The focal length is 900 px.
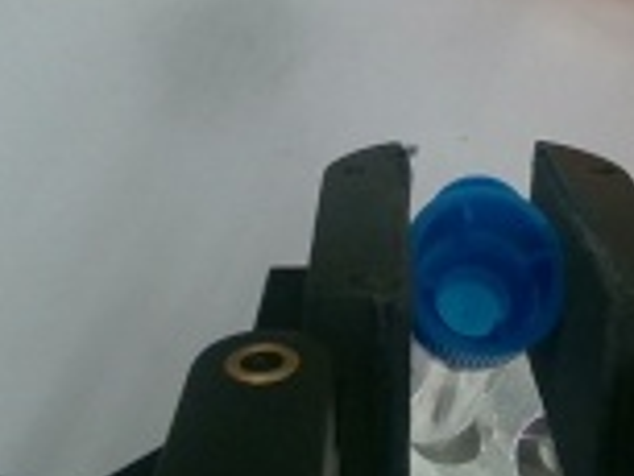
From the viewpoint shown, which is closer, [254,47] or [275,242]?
[275,242]

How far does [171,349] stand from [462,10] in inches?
5.90

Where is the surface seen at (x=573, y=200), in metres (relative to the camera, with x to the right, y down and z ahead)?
(0.027, -0.004, 0.093)

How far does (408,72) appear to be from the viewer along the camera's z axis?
29.9cm

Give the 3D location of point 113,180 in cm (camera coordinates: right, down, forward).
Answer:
(-6.4, -1.9, 29.1)

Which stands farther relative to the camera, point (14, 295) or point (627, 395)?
point (14, 295)

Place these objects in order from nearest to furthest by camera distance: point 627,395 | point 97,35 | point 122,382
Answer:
point 627,395, point 122,382, point 97,35

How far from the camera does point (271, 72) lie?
0.992 feet

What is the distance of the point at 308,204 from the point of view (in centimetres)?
28.5

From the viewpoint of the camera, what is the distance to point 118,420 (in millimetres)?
264

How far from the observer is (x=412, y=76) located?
0.981 ft

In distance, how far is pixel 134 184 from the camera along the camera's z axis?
29.1cm

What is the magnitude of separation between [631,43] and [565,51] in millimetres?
23

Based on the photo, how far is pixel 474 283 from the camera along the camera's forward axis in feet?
0.308

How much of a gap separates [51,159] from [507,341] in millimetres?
232

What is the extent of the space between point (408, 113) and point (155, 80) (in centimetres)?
8.5

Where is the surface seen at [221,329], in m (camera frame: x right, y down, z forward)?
(-0.028, 0.026, 0.272)

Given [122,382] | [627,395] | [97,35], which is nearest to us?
[627,395]

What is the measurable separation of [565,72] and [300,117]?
0.298 ft

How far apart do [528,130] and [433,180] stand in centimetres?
3.7

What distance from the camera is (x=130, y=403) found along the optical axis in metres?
0.266

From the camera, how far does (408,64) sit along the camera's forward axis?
0.987ft
